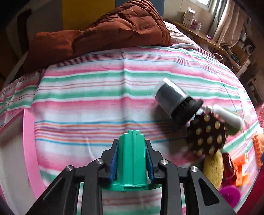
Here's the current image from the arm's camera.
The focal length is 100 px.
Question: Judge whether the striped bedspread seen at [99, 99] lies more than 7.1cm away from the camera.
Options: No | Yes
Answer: Yes

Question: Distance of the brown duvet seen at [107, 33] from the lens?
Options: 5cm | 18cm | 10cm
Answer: 18cm

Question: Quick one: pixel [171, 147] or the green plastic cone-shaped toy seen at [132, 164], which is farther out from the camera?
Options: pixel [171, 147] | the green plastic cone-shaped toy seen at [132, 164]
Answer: pixel [171, 147]

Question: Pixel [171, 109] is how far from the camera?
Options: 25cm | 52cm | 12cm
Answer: 12cm

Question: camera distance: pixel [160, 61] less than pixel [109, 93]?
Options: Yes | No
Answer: No

